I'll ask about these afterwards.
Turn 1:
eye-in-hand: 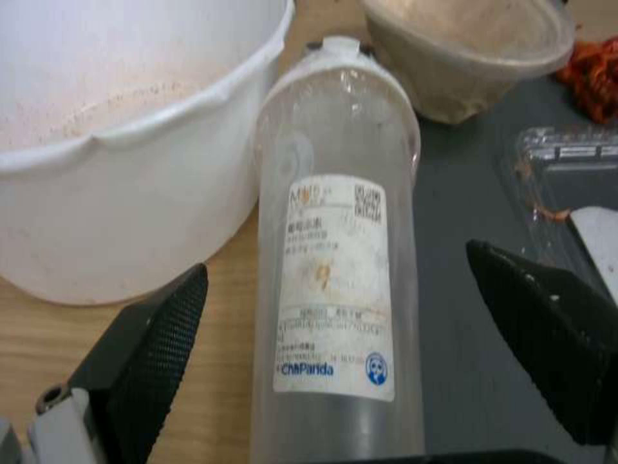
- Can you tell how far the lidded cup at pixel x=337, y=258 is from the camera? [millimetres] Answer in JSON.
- {"result_mm": 122}
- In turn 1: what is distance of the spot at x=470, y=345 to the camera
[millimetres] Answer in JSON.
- {"result_mm": 182}
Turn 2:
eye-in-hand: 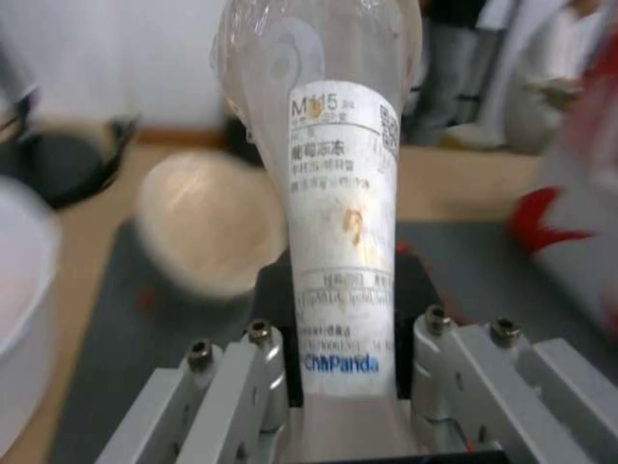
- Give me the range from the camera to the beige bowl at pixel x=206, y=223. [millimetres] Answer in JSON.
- {"result_mm": 426}
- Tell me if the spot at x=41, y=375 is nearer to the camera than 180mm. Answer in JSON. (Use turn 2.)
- {"result": false}
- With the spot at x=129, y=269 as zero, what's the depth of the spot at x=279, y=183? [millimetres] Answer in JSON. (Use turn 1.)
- {"result_mm": -38}
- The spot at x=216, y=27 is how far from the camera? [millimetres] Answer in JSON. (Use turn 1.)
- {"result_mm": 258}
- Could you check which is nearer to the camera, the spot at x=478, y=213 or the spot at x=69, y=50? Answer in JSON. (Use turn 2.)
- {"result": "spot at x=69, y=50"}
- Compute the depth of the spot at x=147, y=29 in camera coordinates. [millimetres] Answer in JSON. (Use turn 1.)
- {"result_mm": 264}
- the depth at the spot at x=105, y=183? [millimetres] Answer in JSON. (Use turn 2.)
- {"result_mm": 512}
